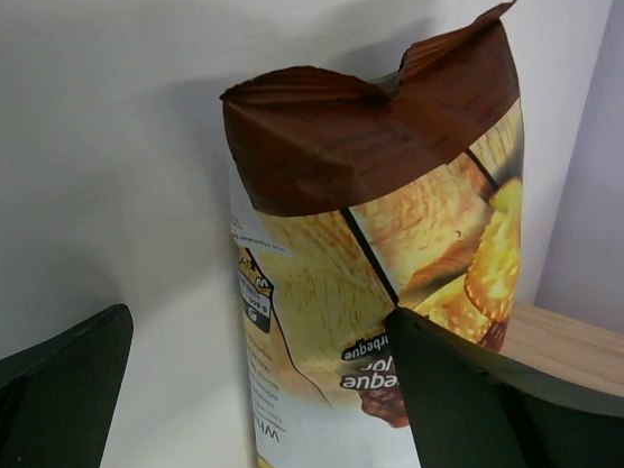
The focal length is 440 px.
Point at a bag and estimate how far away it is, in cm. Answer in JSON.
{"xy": [378, 190], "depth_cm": 12.4}
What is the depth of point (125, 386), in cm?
16.4
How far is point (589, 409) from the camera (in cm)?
6.3
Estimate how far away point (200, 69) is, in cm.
14.7
